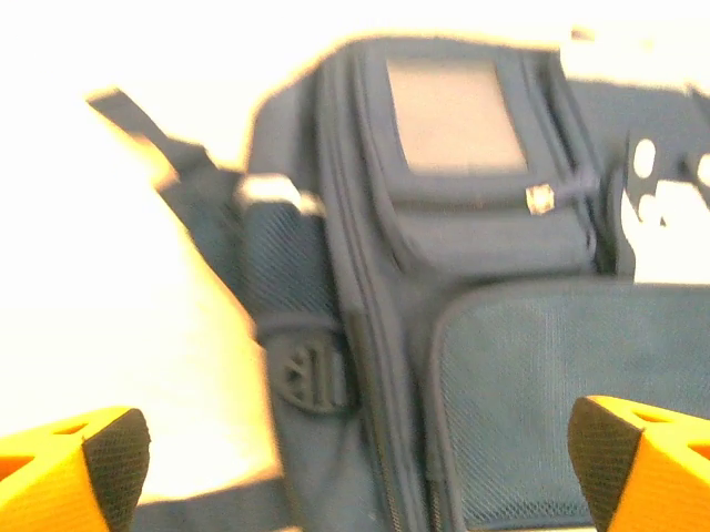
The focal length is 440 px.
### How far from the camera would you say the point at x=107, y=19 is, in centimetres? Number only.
32.6

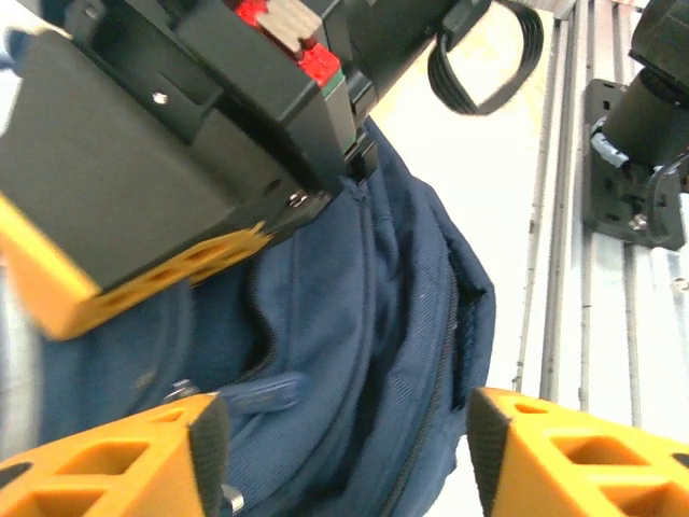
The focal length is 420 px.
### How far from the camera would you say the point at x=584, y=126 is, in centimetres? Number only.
36.7

